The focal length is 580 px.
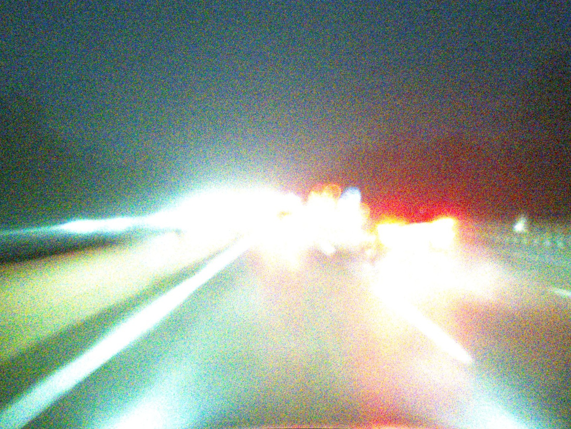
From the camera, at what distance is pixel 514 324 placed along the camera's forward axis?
8158 mm

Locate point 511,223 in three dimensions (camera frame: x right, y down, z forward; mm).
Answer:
(12741, 492, 32082)

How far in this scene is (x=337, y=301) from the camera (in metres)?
10.2

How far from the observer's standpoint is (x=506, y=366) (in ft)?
19.2

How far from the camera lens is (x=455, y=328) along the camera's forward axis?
307 inches

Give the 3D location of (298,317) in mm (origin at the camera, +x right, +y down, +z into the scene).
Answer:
(203, 1473, 8616)

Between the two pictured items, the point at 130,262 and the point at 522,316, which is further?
the point at 130,262

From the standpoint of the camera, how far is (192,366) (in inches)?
234

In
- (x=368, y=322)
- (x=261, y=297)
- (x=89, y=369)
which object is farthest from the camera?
(x=261, y=297)

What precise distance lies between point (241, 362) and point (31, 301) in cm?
271

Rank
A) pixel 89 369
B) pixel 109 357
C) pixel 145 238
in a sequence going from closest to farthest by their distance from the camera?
pixel 89 369, pixel 109 357, pixel 145 238

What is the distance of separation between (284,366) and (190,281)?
7384mm

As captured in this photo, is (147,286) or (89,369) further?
(147,286)

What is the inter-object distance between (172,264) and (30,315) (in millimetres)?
7959

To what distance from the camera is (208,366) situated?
597 centimetres

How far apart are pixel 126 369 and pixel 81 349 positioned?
1.10m

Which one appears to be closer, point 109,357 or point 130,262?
point 109,357

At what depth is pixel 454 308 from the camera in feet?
31.6

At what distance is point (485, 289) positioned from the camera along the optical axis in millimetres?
11881

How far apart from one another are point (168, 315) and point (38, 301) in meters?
2.35

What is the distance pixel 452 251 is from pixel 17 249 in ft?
29.0

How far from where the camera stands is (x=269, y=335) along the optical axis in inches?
288

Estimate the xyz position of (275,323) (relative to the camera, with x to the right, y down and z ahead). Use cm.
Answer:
(-14, 147, 819)
